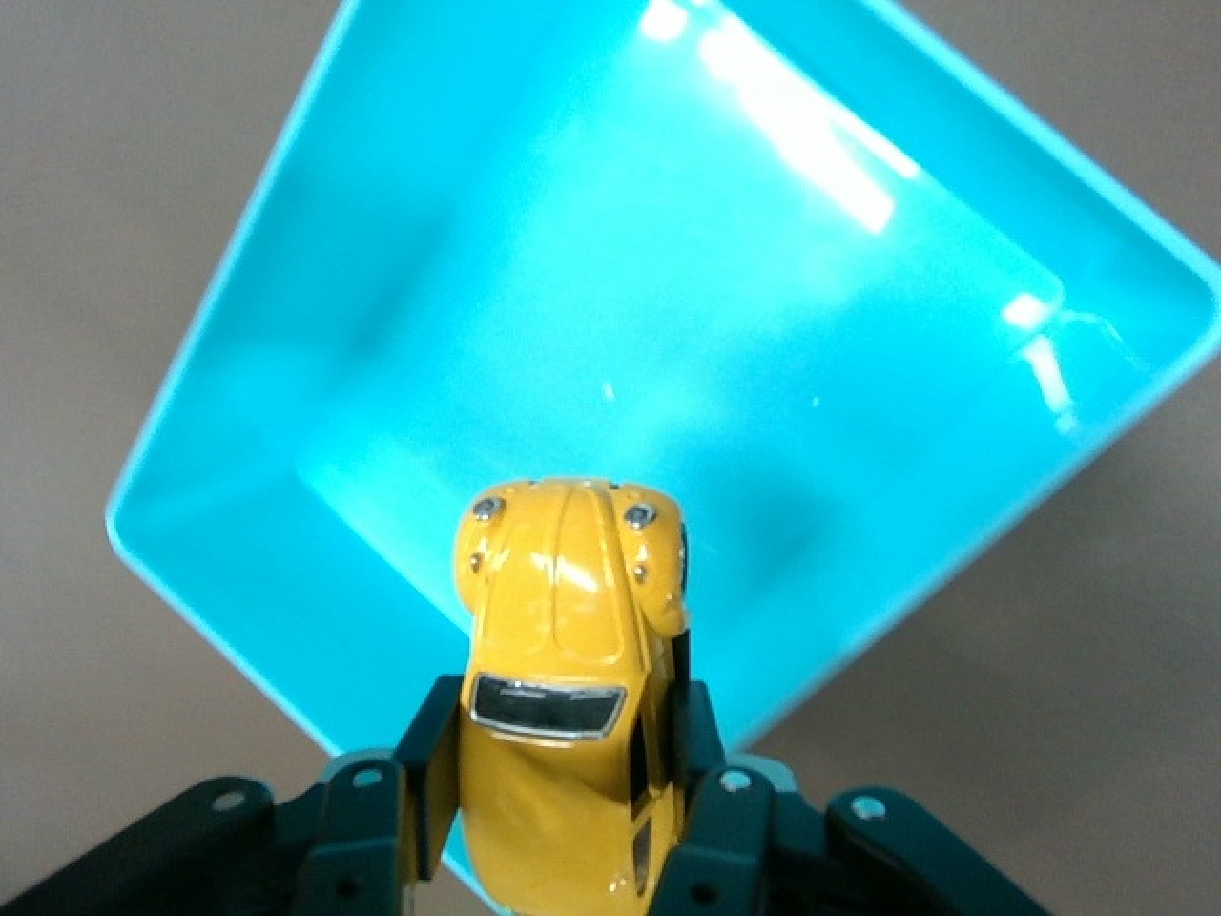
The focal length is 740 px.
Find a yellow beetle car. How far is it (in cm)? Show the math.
Pixel: (569, 573)
Endpoints: (462, 697), (666, 697)
Size in the image = 666 - 462 = 204 px
Actual size: about 4.0 cm
Distance = focal length * actual size / size in the image = 740 * 4.0 / 204 = 14.5 cm
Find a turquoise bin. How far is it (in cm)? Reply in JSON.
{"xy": [748, 258], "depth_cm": 29.7}
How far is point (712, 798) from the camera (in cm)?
11.2
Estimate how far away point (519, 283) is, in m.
0.328
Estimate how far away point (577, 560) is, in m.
0.143
